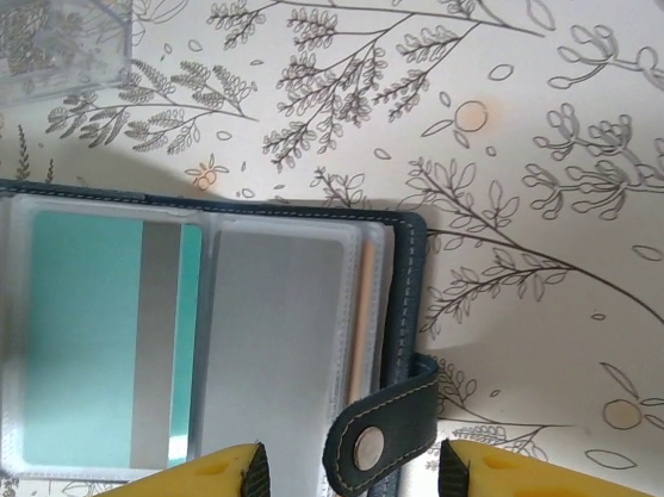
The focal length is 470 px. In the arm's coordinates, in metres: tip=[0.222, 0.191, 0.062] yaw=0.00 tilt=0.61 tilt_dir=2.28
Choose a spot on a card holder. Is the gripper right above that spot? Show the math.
Card holder: pixel (397, 411)
Where the gripper would land: (363, 456)
Error right in the picture ≈ 0.003 m
Error up in the picture ≈ 0.006 m
Picture right, in the arm's axes = (cos(yaw), sin(yaw)) = (cos(0.00), sin(0.00)) = (1.000, 0.000)
Picture up, in the arm's axes = (-sin(yaw), cos(yaw)) = (0.000, 1.000)
Move = error right × picture right + error up × picture up = 0.003 × (1.000, 0.000) + 0.006 × (0.000, 1.000) = (0.003, 0.006) m
Target = tip + move = (0.222, 0.191) + (0.003, 0.006) = (0.225, 0.197) m
Length of the move = √(0.003² + 0.006²) = 0.007 m
Lined up (within 0.02 m)? 0.007 < 0.02, so yes
